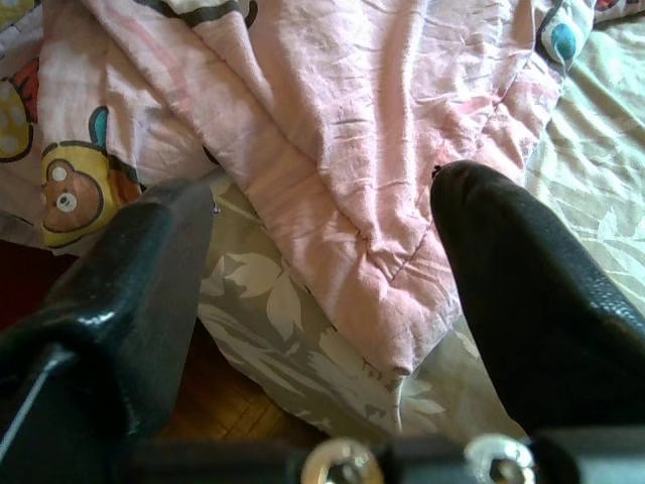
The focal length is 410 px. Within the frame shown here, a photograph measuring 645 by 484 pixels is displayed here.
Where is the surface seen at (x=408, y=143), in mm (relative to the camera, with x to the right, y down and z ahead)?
(62, -66, 280)

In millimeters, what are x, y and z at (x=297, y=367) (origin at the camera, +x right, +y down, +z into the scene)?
(-18, 108, 338)

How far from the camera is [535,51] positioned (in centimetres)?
33.0

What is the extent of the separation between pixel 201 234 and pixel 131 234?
2.2 cm

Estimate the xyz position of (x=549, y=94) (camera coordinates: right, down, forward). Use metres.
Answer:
(0.189, -0.118, 0.327)

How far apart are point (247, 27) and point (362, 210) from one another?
0.160m

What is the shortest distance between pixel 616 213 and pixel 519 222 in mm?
284

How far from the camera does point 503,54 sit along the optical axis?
322mm

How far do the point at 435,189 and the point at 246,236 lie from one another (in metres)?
0.218

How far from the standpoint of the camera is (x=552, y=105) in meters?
0.325

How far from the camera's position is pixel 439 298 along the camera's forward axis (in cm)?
24.0

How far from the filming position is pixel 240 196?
0.299 meters

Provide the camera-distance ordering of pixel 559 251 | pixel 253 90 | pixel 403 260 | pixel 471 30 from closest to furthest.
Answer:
pixel 559 251 < pixel 403 260 < pixel 253 90 < pixel 471 30

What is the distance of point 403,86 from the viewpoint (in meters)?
0.293

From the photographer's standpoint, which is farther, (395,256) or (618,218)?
(618,218)

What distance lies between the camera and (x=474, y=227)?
0.079m

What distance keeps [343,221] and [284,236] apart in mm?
44

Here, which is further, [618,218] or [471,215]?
[618,218]

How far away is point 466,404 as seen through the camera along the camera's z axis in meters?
0.247

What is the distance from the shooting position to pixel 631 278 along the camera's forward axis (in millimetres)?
258

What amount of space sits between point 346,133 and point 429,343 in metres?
0.144

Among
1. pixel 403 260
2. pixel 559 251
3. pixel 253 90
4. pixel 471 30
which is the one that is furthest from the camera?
pixel 471 30

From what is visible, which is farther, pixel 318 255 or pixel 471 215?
pixel 318 255
